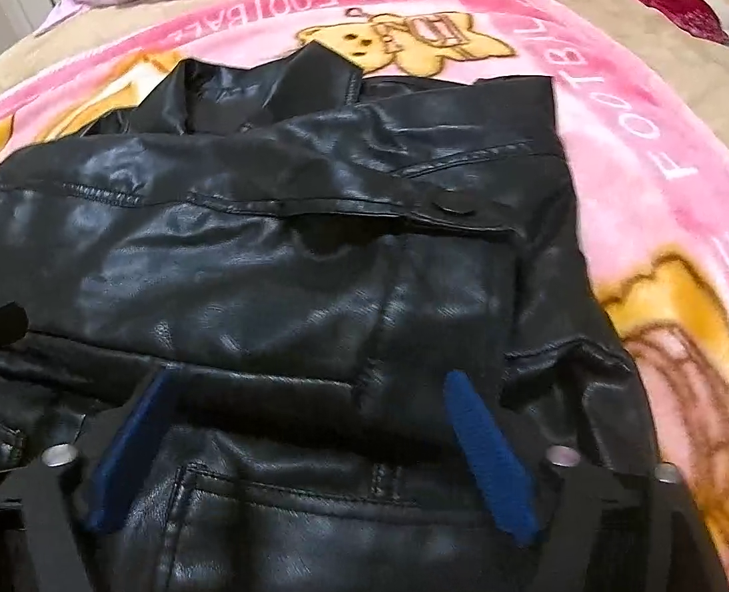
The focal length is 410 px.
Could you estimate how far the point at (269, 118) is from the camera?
24.0 centimetres

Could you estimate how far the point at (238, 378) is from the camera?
13.7 centimetres

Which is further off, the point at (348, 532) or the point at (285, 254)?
the point at (285, 254)

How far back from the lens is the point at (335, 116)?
20.1 centimetres

